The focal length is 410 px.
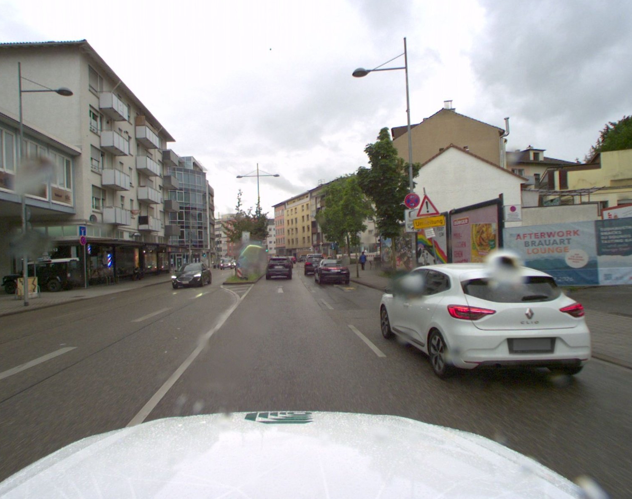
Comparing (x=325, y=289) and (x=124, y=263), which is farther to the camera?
(x=124, y=263)

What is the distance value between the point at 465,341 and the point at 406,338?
1.94 meters

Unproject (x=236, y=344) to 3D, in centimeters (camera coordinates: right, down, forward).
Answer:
(-144, 164, 702)

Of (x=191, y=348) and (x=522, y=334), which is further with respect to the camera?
(x=191, y=348)

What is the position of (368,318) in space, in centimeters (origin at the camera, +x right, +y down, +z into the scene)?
(121, 167, 1020)

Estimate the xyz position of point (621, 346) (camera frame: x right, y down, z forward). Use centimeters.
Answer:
(456, 146, 673)

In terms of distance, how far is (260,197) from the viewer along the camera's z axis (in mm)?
40175

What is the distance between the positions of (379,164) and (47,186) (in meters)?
19.0

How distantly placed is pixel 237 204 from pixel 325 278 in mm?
7611

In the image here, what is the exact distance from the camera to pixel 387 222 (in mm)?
18835

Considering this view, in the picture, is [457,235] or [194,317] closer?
[194,317]

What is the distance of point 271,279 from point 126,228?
1471cm

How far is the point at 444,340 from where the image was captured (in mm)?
5239

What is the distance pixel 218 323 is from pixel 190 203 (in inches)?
2326

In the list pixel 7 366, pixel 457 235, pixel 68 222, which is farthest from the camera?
pixel 68 222

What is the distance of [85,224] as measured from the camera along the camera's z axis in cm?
2590

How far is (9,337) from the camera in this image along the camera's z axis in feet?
26.9

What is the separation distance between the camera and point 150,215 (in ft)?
121

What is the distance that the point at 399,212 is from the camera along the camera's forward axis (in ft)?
60.4

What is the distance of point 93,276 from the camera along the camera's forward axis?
27560 mm

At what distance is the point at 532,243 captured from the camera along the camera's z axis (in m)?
13.0

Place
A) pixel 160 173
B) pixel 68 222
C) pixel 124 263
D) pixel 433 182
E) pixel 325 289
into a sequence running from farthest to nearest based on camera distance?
pixel 160 173 > pixel 433 182 > pixel 124 263 > pixel 68 222 > pixel 325 289

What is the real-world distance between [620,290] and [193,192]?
6167 cm
